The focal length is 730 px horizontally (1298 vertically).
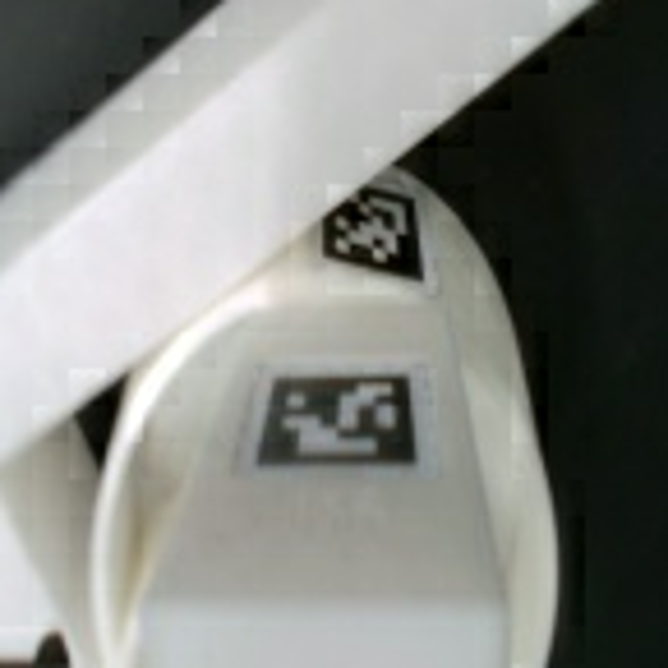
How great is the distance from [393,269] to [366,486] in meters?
0.060

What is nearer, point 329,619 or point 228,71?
point 329,619

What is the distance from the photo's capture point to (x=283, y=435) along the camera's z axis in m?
0.094

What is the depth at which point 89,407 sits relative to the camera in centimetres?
17.8

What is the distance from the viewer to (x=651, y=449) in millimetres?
187

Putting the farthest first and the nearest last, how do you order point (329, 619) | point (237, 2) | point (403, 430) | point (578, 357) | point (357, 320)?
point (578, 357), point (237, 2), point (357, 320), point (403, 430), point (329, 619)

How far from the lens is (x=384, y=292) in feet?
0.448

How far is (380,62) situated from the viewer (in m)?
0.123

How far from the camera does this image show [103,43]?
152 millimetres

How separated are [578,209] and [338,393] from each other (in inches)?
3.41

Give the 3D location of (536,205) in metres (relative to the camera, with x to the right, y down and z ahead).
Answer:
(0.046, -0.017, 0.166)

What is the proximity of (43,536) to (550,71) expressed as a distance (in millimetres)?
124

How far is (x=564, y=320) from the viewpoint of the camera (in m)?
0.175

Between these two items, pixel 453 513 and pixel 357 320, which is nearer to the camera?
pixel 453 513

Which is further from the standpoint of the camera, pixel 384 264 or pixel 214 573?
pixel 384 264

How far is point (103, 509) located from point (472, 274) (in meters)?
0.083

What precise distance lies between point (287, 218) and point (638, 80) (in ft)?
0.264

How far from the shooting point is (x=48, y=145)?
0.158 m

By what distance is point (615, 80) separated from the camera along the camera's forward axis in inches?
6.18

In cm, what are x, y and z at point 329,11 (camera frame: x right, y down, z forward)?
(-0.1, -3.0, 12.1)

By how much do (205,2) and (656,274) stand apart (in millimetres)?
109

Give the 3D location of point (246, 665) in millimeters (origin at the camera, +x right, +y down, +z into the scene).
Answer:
(-9, 18, 71)

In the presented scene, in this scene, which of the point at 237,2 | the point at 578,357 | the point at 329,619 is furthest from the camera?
the point at 578,357
